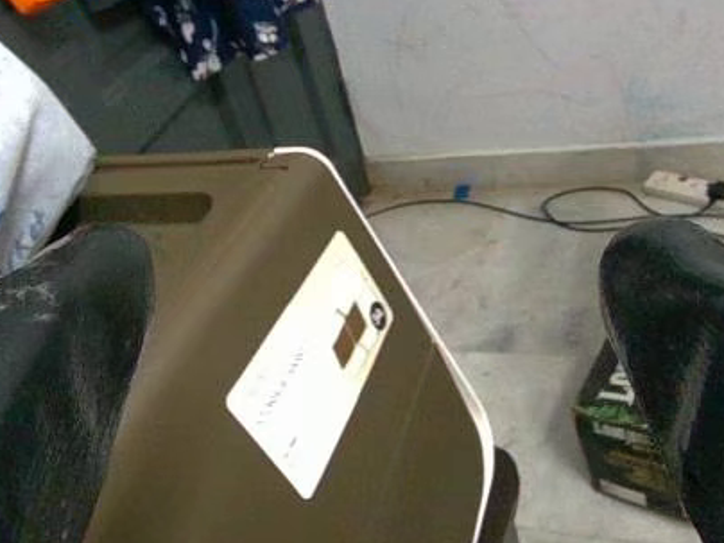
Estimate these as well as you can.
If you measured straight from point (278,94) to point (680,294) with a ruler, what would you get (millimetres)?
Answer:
1135 mm
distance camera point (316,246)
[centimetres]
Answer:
29.6 cm
